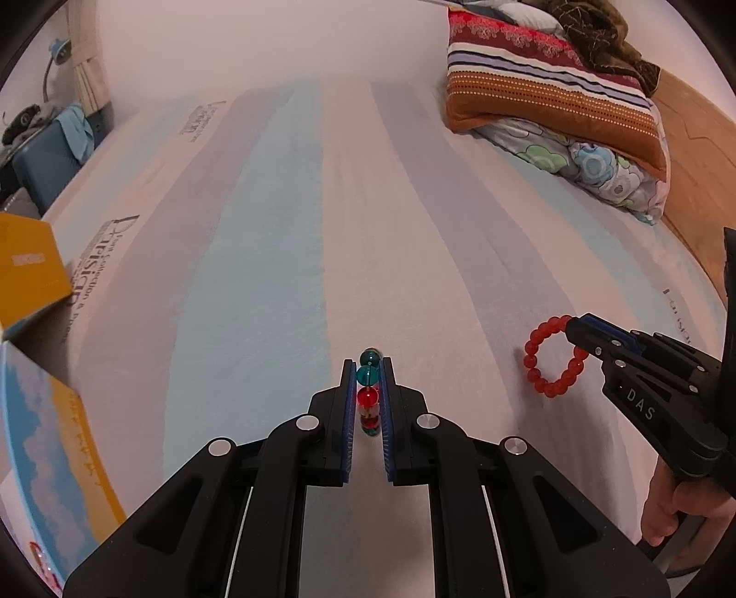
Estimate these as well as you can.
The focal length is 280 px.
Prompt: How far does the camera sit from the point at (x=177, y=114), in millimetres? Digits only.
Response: 608

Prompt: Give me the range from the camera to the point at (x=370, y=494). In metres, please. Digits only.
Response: 0.168

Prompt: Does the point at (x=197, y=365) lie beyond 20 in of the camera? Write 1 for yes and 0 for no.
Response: 0

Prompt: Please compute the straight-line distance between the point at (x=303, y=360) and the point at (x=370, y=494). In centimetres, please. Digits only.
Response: 12.0

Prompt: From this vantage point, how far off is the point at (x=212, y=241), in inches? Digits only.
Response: 12.3

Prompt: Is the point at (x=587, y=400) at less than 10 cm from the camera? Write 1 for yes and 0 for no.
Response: 0

